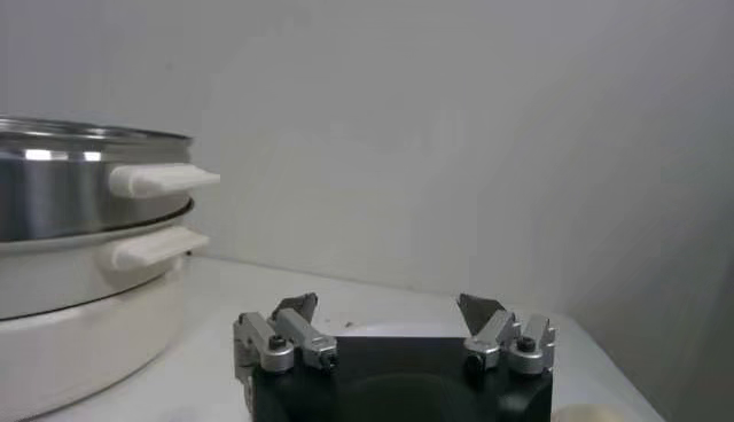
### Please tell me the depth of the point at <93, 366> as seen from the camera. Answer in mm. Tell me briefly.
The estimated depth of the point at <93, 366> from the camera is 304 millimetres.

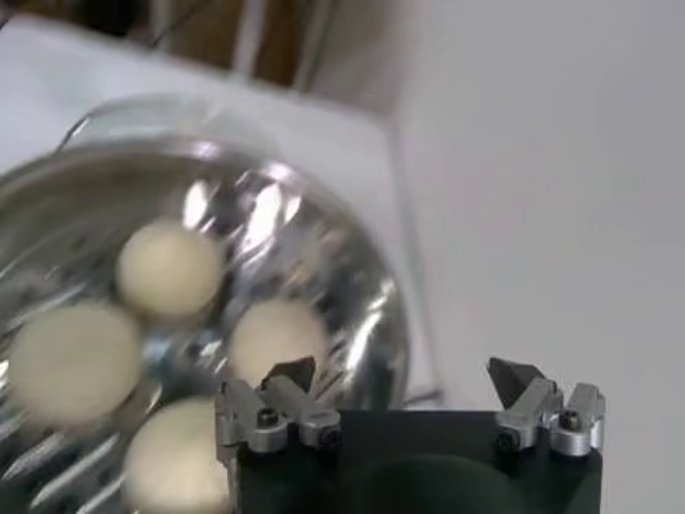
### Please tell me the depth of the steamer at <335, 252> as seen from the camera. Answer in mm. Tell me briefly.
The estimated depth of the steamer at <335, 252> from the camera is 406 millimetres.

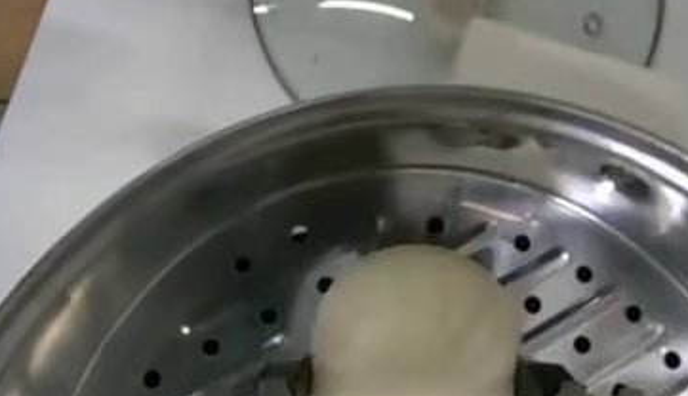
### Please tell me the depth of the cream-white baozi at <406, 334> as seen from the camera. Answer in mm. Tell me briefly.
The estimated depth of the cream-white baozi at <406, 334> from the camera is 216 millimetres.

